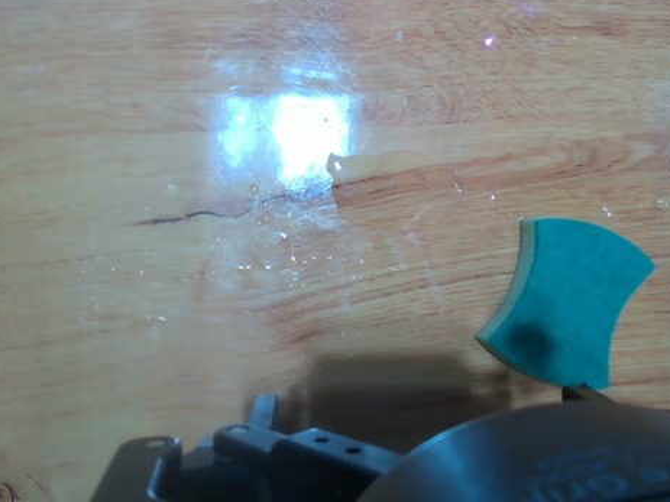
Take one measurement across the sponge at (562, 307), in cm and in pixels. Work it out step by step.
True size ≈ 9.9 cm
Edges: (535, 378), (595, 225)
Size in the image = √((595 - 535)² + (378 - 225)²) = 164 px
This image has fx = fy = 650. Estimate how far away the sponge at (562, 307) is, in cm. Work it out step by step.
Depth = focal length · true size / size in the image = 650 · 9.9 / 164 = 39.2 cm
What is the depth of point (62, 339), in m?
0.429
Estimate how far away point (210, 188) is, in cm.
42.6
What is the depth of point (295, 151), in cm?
42.5
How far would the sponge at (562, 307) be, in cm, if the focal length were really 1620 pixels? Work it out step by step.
Depth = focal length · true size / size in the image = 1620 · 9.9 / 164 = 97.8 cm
